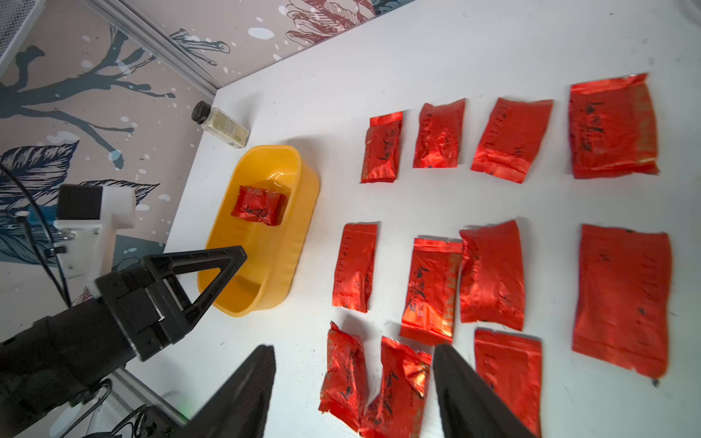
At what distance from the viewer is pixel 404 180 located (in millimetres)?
338

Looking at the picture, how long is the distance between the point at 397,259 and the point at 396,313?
0.061 meters

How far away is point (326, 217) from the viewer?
0.386m

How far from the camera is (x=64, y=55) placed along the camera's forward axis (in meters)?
0.507

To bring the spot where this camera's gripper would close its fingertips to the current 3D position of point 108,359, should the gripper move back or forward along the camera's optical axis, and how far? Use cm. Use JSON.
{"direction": "forward", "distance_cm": 7.0}

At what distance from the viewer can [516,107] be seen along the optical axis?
273 millimetres

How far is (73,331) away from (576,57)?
0.510m

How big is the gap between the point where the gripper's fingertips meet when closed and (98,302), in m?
0.193

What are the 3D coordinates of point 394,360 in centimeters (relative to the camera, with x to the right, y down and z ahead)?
(4.6, 14.0, 25.6)

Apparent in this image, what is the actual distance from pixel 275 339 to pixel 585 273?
14.77 inches

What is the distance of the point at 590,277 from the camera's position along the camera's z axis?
21.1cm

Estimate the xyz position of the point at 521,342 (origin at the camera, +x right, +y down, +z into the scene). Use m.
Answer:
(0.159, 0.109, 0.229)

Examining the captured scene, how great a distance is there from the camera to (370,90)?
0.419 meters

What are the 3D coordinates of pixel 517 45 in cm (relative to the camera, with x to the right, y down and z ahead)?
(21.5, -20.6, 31.6)

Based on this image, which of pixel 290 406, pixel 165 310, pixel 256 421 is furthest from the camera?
pixel 290 406

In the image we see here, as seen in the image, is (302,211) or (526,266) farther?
(302,211)

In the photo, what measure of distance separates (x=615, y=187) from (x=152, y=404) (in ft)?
2.451

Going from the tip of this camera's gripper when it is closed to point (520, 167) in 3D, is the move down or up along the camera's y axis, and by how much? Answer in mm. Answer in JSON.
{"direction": "up", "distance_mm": 99}

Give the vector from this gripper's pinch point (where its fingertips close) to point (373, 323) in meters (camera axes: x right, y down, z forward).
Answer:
(0.027, 0.073, 0.210)

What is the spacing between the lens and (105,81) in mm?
558

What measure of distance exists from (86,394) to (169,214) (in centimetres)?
60.9

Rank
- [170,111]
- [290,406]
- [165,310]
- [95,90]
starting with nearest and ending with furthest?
1. [165,310]
2. [290,406]
3. [95,90]
4. [170,111]

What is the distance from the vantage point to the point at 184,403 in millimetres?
420

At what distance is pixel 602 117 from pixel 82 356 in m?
0.453

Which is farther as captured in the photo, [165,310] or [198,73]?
[198,73]

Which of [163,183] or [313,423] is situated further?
[163,183]

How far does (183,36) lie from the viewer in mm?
620
